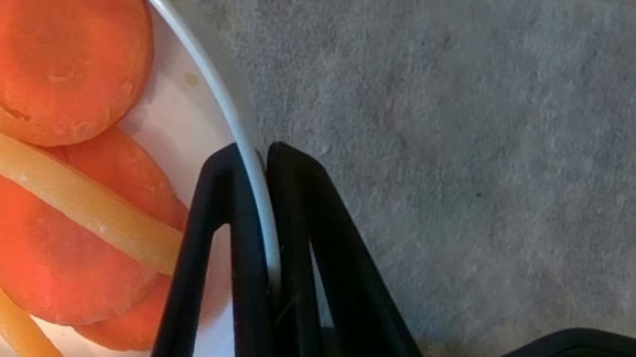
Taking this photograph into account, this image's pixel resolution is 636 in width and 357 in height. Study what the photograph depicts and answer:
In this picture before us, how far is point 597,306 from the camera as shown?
32.00 inches

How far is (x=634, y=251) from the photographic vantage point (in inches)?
31.57

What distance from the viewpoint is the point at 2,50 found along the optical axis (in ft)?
0.396

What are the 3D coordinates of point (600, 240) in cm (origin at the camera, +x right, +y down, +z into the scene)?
(29.1, 6.7, 80.0)

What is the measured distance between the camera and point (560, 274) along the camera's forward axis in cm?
80.6

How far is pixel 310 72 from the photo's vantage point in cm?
76.0

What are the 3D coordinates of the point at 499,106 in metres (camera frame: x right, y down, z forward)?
(0.182, -0.074, 0.771)

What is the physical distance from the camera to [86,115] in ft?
0.412

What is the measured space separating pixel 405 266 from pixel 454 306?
0.072 m

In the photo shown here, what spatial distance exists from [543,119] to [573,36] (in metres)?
0.086

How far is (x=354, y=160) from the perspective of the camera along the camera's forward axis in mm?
780

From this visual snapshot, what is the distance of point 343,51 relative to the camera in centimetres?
75.7

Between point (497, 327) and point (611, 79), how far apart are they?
285 mm

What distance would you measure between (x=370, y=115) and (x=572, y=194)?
225mm

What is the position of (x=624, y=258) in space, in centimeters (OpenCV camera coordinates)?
(31.7, 8.5, 80.3)

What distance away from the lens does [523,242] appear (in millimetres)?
799

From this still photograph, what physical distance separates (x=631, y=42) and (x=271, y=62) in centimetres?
35.7

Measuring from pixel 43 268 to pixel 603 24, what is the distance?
72.8cm
